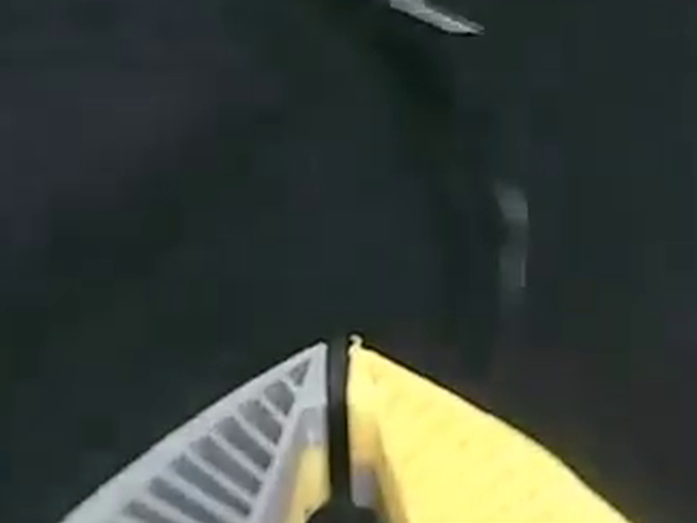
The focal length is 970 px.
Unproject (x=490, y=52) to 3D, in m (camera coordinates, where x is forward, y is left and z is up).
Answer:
(0.286, -0.042, 0.062)

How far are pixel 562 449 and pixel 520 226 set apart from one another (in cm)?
6.2

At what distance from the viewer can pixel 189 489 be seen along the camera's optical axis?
0.103m

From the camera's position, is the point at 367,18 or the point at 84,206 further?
the point at 367,18

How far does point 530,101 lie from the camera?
29.0 centimetres

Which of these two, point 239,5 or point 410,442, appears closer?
point 410,442

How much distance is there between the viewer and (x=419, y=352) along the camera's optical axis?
24.4 centimetres

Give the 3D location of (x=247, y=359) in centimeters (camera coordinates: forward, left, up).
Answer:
(21.9, 2.2, -2.2)

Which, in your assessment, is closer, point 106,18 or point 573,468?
point 106,18

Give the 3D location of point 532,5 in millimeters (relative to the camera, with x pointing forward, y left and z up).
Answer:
(302, -58, 81)

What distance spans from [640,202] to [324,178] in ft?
0.381

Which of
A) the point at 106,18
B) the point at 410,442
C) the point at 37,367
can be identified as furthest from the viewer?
the point at 106,18

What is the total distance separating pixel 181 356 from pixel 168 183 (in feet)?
0.128

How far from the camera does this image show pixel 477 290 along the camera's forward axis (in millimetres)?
259

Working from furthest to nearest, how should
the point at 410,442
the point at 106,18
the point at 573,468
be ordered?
1. the point at 573,468
2. the point at 106,18
3. the point at 410,442

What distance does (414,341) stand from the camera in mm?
244

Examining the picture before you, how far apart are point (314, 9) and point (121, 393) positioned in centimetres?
11.3

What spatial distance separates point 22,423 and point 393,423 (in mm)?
100

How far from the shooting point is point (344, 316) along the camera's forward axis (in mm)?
236

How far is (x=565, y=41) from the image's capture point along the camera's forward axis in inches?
12.03

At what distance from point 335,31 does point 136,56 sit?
0.058 m

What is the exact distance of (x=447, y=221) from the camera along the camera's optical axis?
260mm

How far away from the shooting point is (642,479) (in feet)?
0.898
